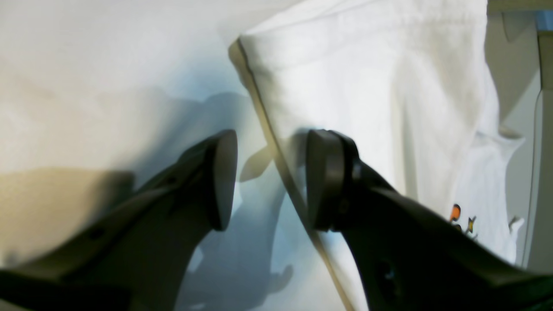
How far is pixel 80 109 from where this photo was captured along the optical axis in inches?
4.02

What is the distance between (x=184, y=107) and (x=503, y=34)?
396 mm

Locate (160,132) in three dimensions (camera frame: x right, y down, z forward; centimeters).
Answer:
(-6.1, -1.3, 11.9)

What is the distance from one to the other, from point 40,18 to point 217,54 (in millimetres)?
71

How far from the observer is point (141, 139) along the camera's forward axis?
0.115m

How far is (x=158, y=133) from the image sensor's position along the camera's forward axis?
0.390ft

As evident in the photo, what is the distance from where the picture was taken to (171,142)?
0.122m

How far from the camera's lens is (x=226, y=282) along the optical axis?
0.475 feet

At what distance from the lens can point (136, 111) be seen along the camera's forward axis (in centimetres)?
11.3

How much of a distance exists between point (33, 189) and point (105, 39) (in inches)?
2.82

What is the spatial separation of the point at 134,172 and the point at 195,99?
48mm

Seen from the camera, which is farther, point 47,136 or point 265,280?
point 265,280

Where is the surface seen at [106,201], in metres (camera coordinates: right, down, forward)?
(-0.082, 0.021, 0.110)

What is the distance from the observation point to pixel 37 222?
0.327ft

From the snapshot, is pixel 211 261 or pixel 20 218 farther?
pixel 211 261

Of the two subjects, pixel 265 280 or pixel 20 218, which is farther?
pixel 265 280

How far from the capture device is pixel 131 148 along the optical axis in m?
0.114

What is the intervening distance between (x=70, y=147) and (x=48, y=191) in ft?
0.068

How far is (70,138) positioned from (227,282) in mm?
113

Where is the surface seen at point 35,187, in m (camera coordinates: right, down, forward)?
(-0.105, 0.013, 0.098)

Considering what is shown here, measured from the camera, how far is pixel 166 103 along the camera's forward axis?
0.118m
